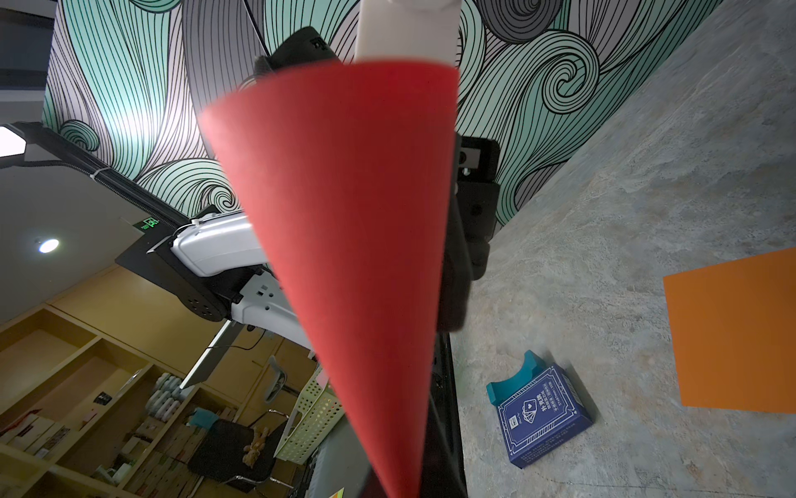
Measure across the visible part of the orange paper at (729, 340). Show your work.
True size ≈ 11.4 cm
Opposite edges: (729, 262), (729, 408)
Size in pixels = 408 - 262 = 146 px
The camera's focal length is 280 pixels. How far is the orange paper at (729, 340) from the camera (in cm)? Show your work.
Depth = focal length · true size / size in pixels = 280 · 11.4 / 146 = 21.9 cm
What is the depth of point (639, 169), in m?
0.381
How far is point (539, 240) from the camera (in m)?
0.480
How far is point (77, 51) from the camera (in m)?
0.576
